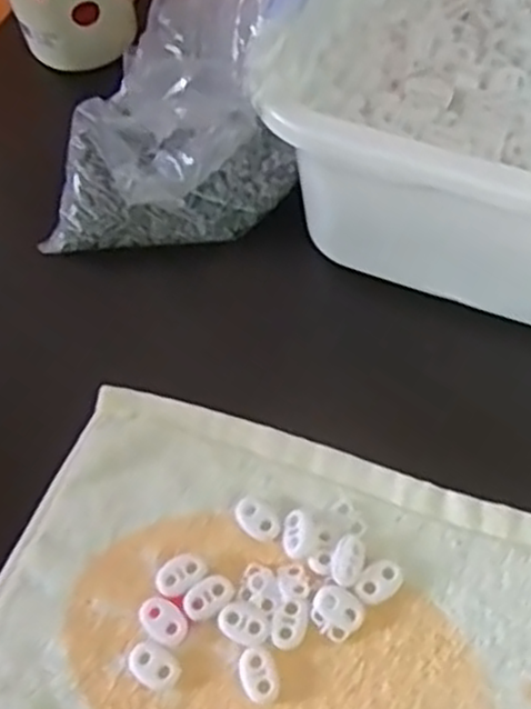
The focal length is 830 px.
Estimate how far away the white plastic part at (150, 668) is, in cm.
34.3
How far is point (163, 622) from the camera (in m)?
0.350
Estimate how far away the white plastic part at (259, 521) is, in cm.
37.1
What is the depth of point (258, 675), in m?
0.339
